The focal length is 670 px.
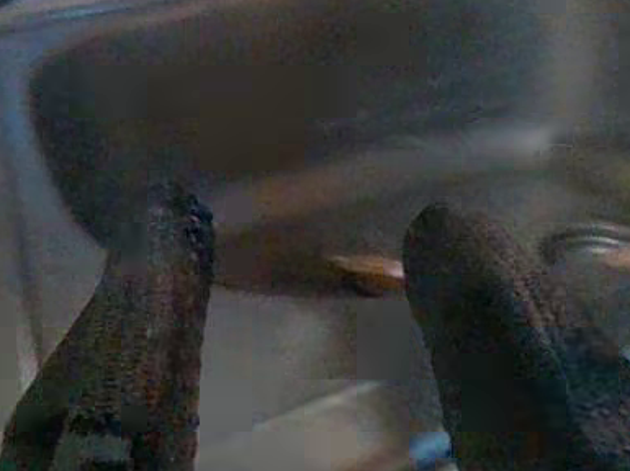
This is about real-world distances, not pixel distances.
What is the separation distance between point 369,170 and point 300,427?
0.422 meters

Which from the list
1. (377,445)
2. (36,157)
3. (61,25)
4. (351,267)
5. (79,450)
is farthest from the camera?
(351,267)

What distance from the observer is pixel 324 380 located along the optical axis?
0.139 meters

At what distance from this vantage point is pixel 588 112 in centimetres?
54.8

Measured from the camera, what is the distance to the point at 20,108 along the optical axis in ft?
0.928

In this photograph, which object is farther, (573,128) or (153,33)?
(573,128)

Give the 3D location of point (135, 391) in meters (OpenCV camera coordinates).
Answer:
(-0.017, 0.015, 0.063)

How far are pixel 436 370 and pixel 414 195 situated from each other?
1.466ft

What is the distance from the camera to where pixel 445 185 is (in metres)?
0.547

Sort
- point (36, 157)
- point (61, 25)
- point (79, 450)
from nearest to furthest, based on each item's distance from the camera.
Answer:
point (79, 450) < point (36, 157) < point (61, 25)

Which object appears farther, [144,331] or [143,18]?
[143,18]

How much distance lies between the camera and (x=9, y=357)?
147 millimetres

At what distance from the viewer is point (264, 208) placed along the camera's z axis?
0.500m

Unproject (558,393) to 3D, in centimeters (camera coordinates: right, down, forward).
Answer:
(2.3, 1.5, 6.7)

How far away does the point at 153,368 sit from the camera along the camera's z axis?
65 millimetres

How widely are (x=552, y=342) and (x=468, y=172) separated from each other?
504 mm

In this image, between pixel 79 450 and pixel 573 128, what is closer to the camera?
pixel 79 450

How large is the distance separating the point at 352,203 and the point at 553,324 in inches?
17.79

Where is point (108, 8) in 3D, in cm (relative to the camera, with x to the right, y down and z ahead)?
(-13.0, -14.3, 40.4)

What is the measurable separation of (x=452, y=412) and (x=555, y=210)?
481 mm

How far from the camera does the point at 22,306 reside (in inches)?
6.41

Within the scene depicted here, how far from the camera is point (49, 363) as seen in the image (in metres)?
0.068

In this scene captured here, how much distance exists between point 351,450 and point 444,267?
0.049 metres
